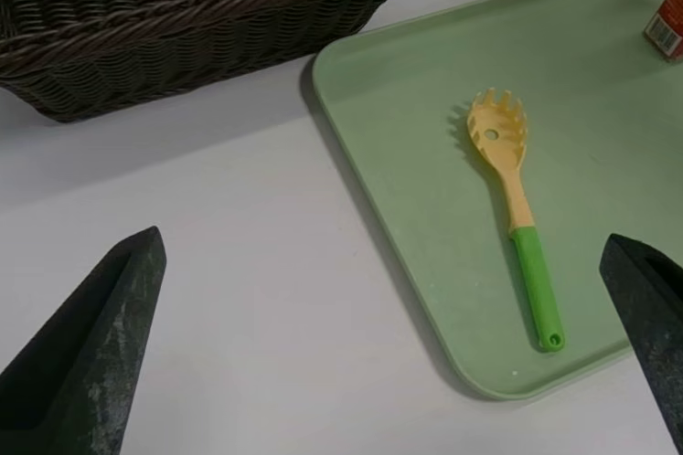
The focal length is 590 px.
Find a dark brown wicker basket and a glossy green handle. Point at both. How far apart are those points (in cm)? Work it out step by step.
Dark brown wicker basket: at (94, 43), depth ≈ 29.0 cm
Glossy green handle: at (541, 297), depth ≈ 34.3 cm
Difference across the image ≈ 27.2 cm
Depth difference = 34.3 - 29.0 = 5.3 cm
Distance = √(difference across the image² + depth difference²) = √(27.2² + 5.3²) = 27.7 cm
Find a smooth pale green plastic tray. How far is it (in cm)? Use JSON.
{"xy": [643, 171], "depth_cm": 39.7}
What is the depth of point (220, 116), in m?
0.396
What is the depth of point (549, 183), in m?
0.388
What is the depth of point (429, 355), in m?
0.339
